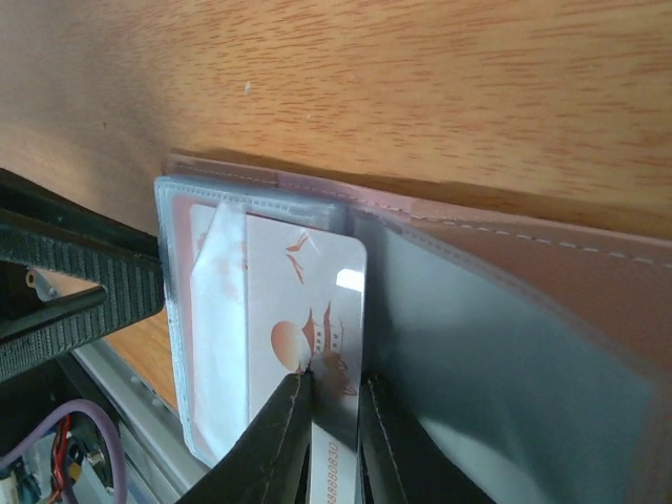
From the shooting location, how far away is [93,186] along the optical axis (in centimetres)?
20.2

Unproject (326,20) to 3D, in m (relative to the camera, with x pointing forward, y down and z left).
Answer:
(0.085, -0.047, 0.001)

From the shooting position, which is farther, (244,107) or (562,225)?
(244,107)

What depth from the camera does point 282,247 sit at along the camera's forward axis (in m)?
0.090

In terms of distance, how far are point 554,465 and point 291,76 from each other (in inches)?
3.71

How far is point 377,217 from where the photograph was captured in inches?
3.32

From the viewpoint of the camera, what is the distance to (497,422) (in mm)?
76

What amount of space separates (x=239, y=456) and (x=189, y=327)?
0.071 m

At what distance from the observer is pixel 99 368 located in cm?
27.8

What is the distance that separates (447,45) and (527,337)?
0.167 feet

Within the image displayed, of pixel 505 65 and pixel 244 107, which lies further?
pixel 244 107

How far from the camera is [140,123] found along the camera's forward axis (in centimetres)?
15.2

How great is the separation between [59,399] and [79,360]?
0.031 meters

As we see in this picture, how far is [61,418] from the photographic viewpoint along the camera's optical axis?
0.936 feet

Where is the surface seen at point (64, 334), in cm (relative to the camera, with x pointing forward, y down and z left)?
(11.5, 2.4, 7.6)

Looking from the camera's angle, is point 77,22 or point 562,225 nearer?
point 562,225

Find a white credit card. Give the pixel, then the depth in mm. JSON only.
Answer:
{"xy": [315, 284], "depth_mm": 88}

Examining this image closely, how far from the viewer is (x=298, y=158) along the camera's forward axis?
9.9 cm
